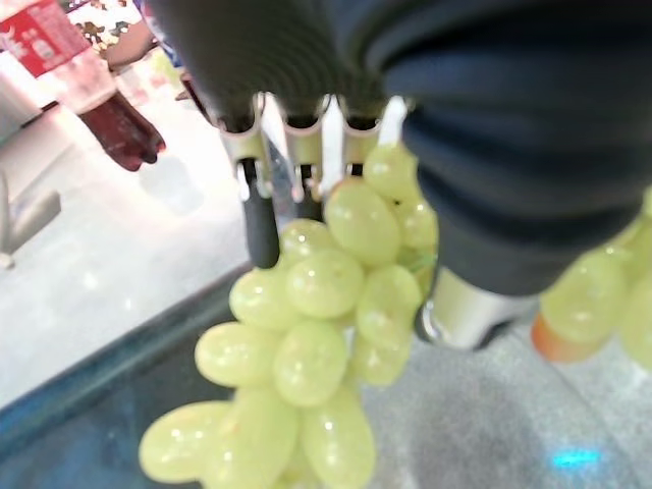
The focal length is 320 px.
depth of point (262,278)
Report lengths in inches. Around 4.4 in.
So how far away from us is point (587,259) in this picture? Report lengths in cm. Around 9.5 cm.
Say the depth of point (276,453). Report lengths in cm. Around 9.2 cm.
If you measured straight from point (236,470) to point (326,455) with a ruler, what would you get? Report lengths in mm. Around 25 mm.
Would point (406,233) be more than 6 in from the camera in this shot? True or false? False.
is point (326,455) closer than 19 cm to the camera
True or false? True.
